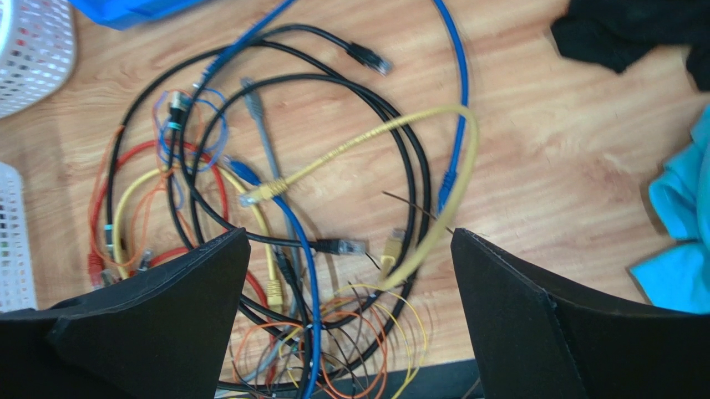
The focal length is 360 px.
direction to move the white basket at (x=37, y=51) to reach the yellow plug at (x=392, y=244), left or right: right
The white basket at (x=37, y=51) is the target; the vertical direction the yellow plug needs to travel in the image is up.
